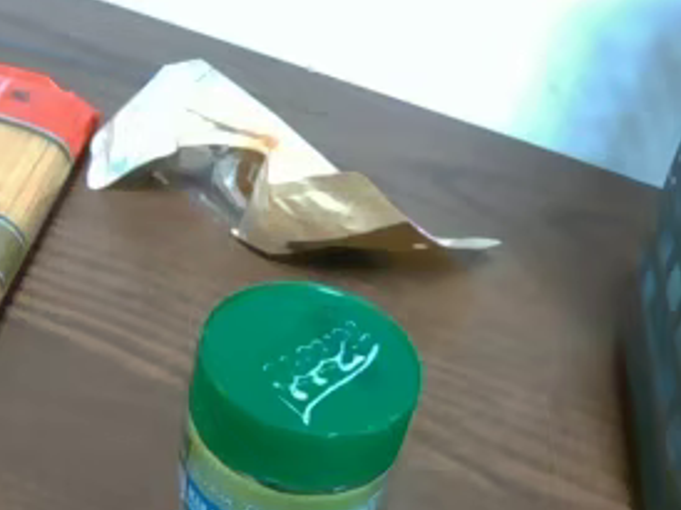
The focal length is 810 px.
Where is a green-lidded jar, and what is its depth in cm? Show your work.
Pixel: (306, 364)
Opposite edges: (190, 408), (385, 473)
Apparent span = √((385 − 190)² + (473 − 408)²) = 206 px
True span ≈ 5.8 cm
Depth = focal length × true span ÷ apparent span = 810 × 5.8 ÷ 206 = 22.8 cm
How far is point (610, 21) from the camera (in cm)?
55.1
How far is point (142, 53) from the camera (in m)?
0.548
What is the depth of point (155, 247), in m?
0.390
